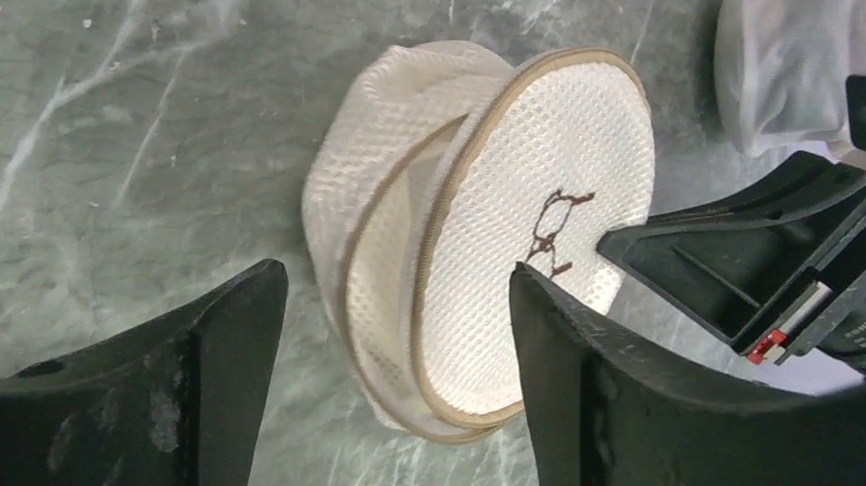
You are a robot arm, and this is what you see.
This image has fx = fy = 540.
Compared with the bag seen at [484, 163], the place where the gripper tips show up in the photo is lower.
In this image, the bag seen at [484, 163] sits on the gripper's right.
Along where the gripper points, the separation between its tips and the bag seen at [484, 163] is 48 millimeters.
